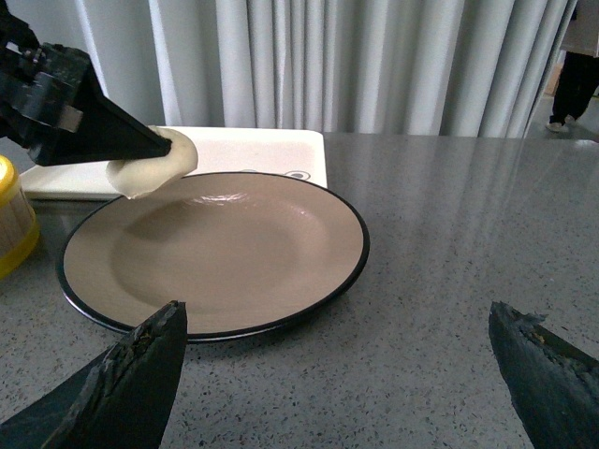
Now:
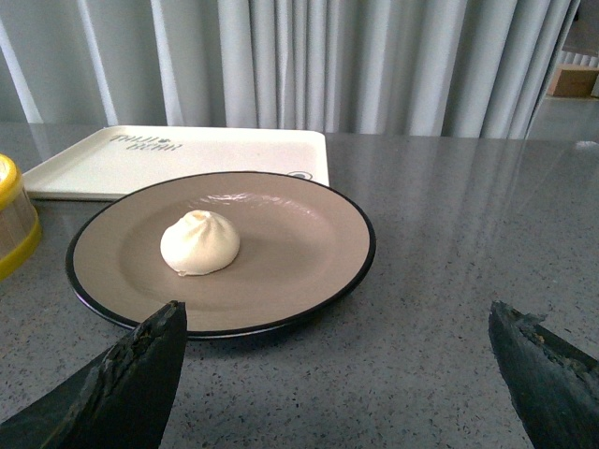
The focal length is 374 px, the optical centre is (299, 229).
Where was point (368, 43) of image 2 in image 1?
[366, 42]
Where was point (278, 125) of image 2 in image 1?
[276, 125]
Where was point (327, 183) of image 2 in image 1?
[324, 183]
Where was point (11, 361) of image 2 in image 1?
[8, 361]
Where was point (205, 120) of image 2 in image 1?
[203, 119]
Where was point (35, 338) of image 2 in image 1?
[32, 338]
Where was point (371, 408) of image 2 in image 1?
[367, 406]
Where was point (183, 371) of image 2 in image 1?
[182, 370]
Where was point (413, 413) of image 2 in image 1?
[409, 412]
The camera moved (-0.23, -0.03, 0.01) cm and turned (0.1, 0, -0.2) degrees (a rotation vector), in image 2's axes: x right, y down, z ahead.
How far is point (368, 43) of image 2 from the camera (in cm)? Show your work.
Match in image 1: (366, 42)
Lens distortion: small
Corrected for the turn = (366, 42) rotated by (-0.1, 0, 0.2) degrees = (367, 43)
Shift in x = 367 − 368 = -1 px, too small to triangulate
Depth ≈ 64.0 cm
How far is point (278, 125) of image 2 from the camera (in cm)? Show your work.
Match in image 1: (276, 125)
Lens distortion: small
Corrected for the turn = (276, 125) rotated by (-0.1, 0, 0.2) degrees = (276, 126)
Shift in x = 276 − 278 = -2 px, too small to triangulate
Depth ≈ 71.1 cm
